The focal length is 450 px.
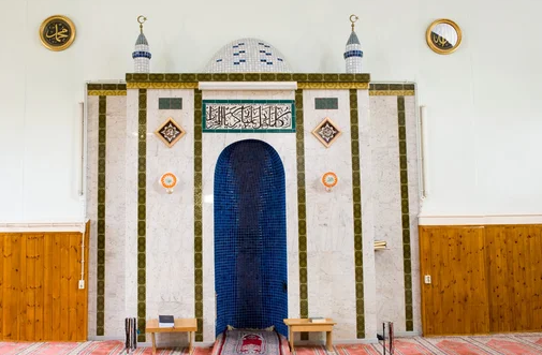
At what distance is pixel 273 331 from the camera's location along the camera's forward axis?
5366mm

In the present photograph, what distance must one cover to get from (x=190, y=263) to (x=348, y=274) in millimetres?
1779

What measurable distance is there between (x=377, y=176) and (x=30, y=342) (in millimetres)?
4584

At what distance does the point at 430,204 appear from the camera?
5754mm

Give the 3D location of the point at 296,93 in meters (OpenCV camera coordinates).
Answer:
(0.30, -0.97, 5.31)

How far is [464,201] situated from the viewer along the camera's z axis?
229 inches

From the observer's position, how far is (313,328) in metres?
4.79

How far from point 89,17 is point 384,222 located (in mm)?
4512

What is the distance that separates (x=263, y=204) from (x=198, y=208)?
2.99ft

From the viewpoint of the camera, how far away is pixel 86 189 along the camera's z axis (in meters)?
5.37

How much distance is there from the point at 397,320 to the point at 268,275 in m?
1.66

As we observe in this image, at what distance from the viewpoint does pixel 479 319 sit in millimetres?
5613

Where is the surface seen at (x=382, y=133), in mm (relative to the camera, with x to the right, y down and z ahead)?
(1388, -546, 5753)

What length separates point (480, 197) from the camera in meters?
5.85

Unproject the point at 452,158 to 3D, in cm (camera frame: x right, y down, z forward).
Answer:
(229, -24, 586)

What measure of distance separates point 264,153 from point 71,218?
2.45 meters

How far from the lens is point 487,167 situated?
591 cm

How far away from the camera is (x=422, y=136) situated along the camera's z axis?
5.78m
